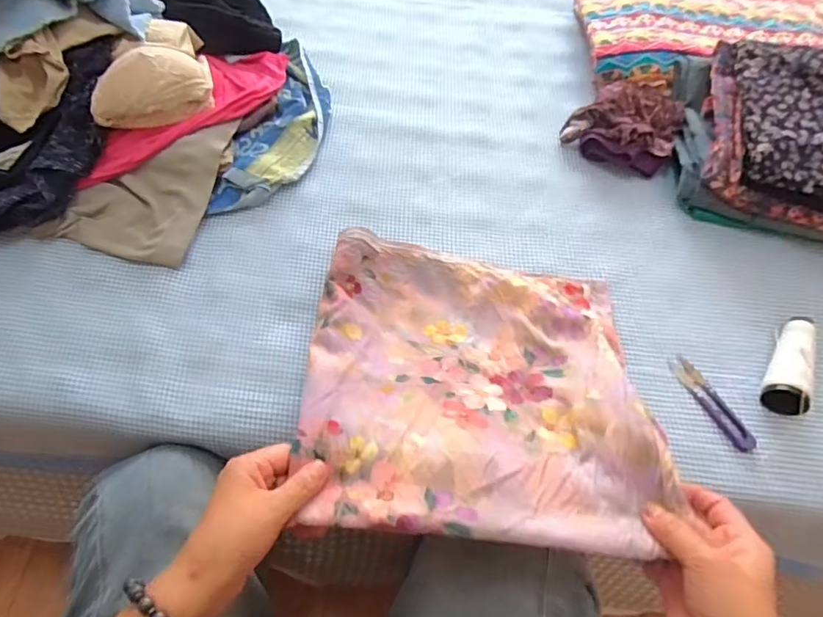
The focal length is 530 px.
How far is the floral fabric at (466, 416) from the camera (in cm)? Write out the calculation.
Edges: (294, 443), (668, 446)
Physical span: about 33.3 cm
Apparent span = sqrt((668 - 294)^2 + (446 - 443)^2) = 374 px
Distance from the camera = focal length * physical span / apparent span = 530 * 33.3 / 374 = 47.2 cm
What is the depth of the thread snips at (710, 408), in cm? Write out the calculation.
Edges: (674, 358), (753, 452)
Physical span: about 11.9 cm
Apparent span = sqrt((753 - 674)^2 + (452 - 358)^2) = 123 px
Distance from the camera = focal length * physical span / apparent span = 530 * 11.9 / 123 = 51.3 cm
